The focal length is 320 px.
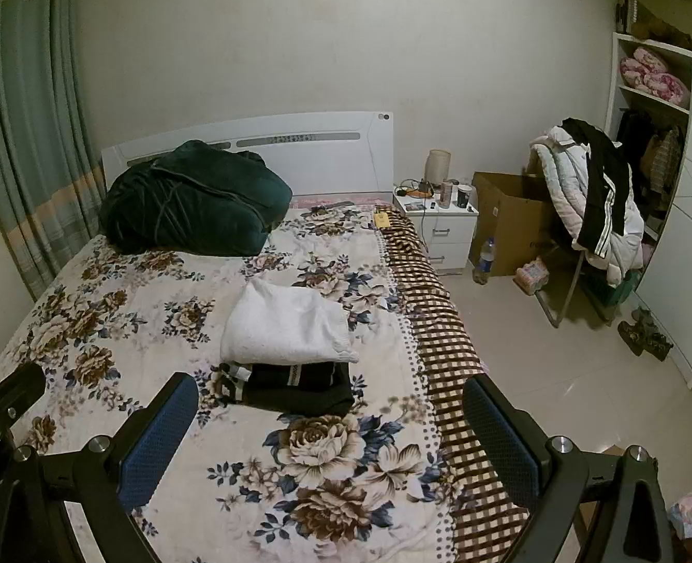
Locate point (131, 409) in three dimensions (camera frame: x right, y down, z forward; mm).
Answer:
(-558, 337, 644)

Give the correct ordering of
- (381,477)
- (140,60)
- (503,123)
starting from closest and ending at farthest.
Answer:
(381,477) < (140,60) < (503,123)

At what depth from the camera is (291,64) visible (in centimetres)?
140.2

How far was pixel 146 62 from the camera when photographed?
4.020 ft

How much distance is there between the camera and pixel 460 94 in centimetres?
157.6

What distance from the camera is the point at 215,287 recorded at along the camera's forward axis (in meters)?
1.070

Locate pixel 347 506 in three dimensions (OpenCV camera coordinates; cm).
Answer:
(1.0, 44.6, 51.6)

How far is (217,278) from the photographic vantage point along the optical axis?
1113 mm

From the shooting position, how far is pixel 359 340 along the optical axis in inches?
34.59

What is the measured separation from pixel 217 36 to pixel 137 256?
49.32 inches

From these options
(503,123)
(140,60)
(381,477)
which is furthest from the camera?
(503,123)

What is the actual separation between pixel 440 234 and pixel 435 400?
121.0 cm

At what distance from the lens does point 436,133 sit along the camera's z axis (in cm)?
171.2

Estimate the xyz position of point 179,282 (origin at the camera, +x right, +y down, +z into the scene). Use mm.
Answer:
(-621, 3, 1077)

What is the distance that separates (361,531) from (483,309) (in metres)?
1.496

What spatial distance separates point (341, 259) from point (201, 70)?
1332 mm

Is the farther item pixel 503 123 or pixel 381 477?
pixel 503 123

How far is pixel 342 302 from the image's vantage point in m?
1.013

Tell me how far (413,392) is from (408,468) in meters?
0.200

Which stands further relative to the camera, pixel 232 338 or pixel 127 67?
pixel 127 67

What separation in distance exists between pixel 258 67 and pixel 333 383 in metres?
1.611

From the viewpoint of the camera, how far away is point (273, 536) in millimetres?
454
